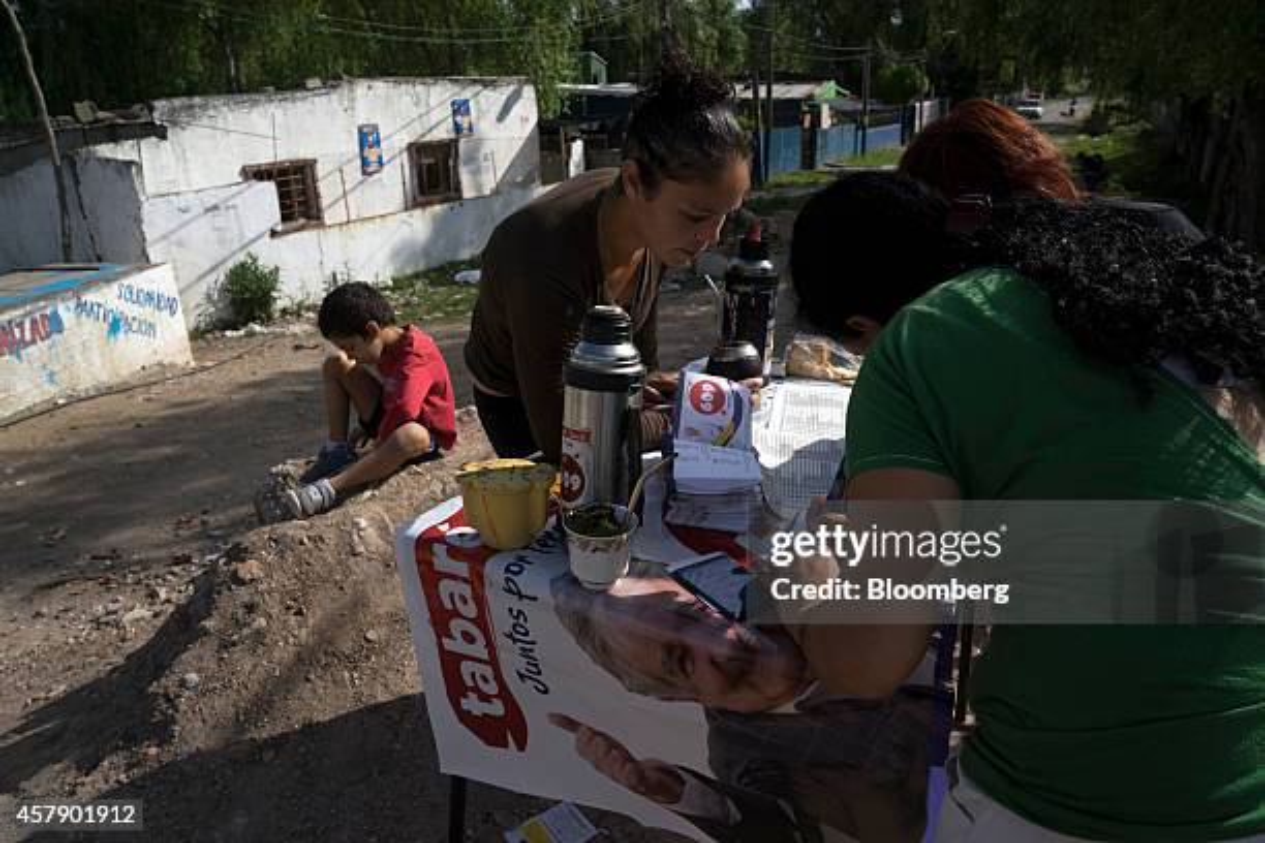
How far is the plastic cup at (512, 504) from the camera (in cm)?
160.7
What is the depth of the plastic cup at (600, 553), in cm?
148.3
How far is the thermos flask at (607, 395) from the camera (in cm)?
150.5
